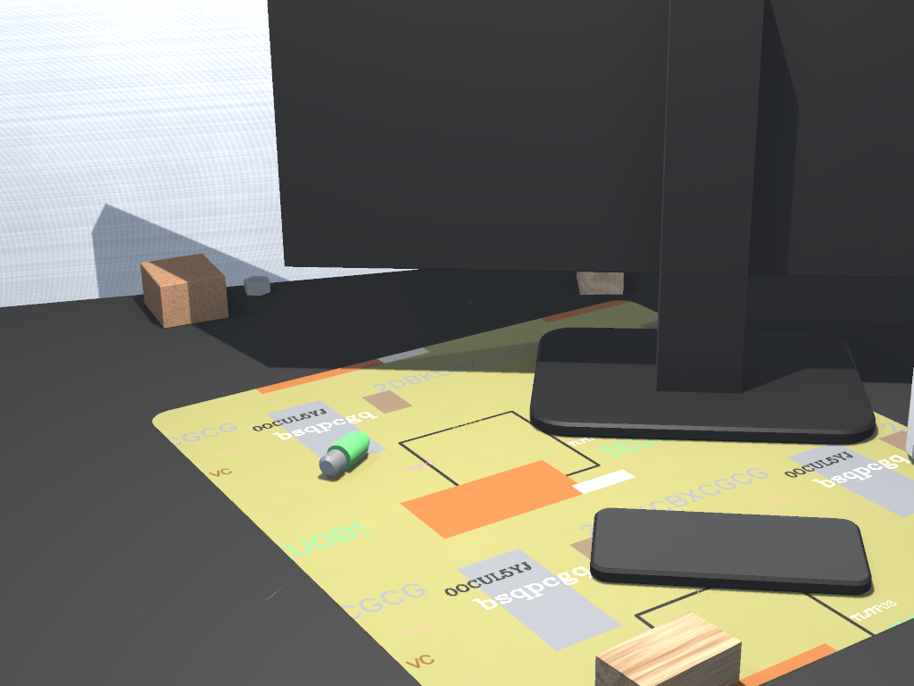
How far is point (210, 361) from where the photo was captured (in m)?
1.054

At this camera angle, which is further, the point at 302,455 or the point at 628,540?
the point at 302,455

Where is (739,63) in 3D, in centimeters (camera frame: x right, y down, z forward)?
(17.1, -16.9, 87.9)

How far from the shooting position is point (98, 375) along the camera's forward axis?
1033 mm

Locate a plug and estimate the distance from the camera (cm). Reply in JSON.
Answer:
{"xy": [344, 453], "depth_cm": 88.0}

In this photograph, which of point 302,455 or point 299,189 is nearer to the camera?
point 302,455

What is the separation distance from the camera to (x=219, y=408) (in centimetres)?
97.5

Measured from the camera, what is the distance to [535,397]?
3.146 ft

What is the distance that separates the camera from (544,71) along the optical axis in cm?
91.9

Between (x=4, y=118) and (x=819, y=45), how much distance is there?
0.656m

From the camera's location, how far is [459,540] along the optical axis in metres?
0.805

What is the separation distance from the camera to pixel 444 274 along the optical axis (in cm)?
122.1

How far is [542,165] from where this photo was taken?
0.942 metres

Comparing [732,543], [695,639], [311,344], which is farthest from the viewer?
[311,344]

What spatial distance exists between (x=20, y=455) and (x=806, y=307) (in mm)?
598

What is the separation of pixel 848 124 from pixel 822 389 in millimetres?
175

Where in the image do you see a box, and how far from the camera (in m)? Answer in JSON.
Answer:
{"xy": [184, 290], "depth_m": 1.111}

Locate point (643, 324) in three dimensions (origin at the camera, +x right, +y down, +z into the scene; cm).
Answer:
(14.1, -1.4, 110.4)

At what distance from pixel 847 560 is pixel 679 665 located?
0.153 metres
